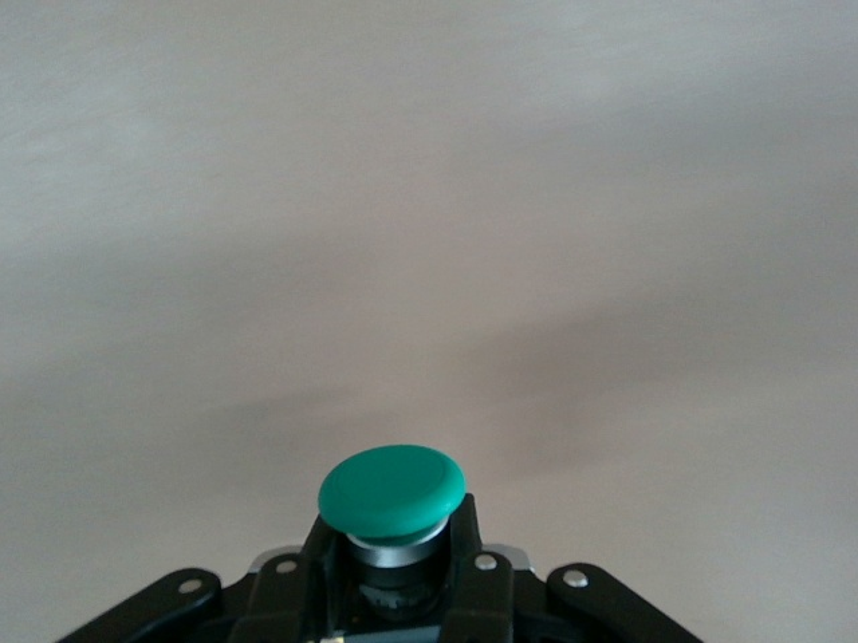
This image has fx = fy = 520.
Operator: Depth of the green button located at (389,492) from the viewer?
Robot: Close to 12.9 centimeters.
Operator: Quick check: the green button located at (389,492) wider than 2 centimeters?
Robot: yep
